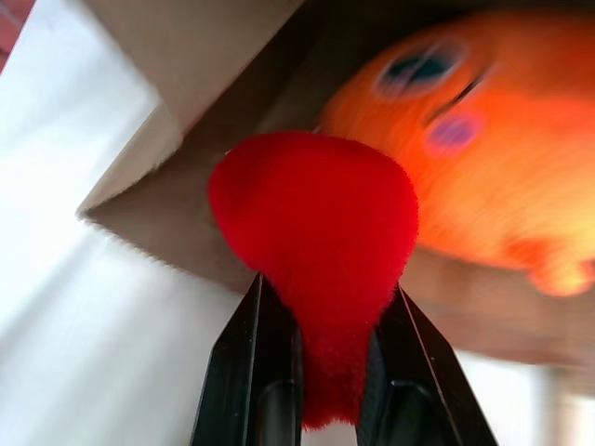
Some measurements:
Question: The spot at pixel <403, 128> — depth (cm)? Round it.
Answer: About 11 centimetres.

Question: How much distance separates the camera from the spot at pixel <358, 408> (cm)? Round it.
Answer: About 7 centimetres.

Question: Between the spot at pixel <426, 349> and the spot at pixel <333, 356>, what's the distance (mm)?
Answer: About 16 millimetres.

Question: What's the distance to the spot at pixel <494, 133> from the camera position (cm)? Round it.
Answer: About 11 centimetres.

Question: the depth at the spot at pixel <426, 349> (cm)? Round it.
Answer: About 6 centimetres.

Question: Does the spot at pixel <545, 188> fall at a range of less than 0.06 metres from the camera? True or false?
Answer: False.

